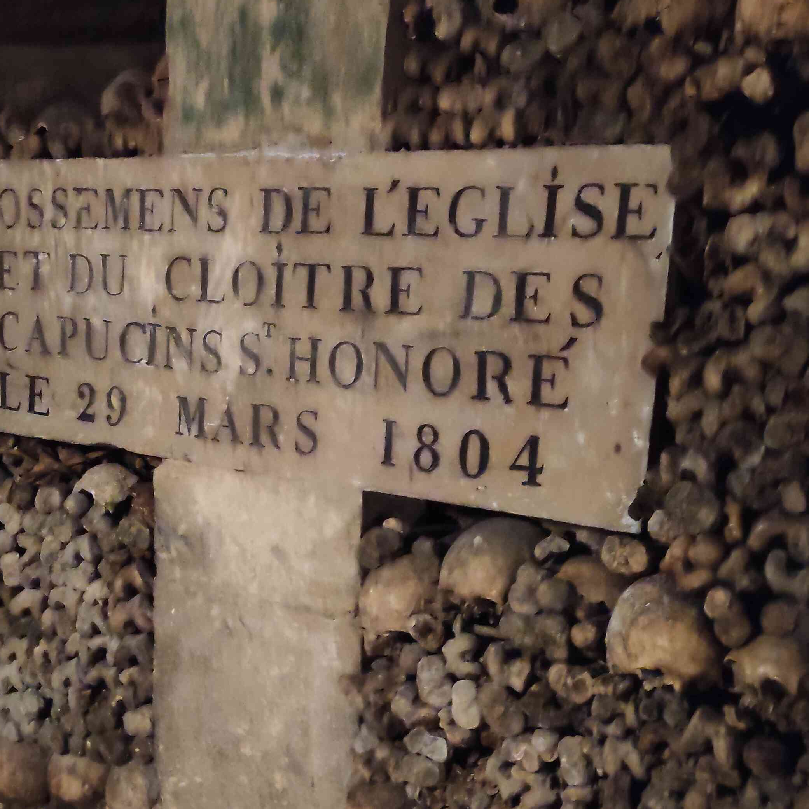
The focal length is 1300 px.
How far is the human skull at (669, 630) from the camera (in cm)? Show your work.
Endpoints: (605, 641), (716, 641)
True size ≈ 13.5 cm
Apparent size = 716 - 605 = 111 px
Depth = focal length × true size / apparent size = 1300 × 13.5 / 111 = 158.1 cm
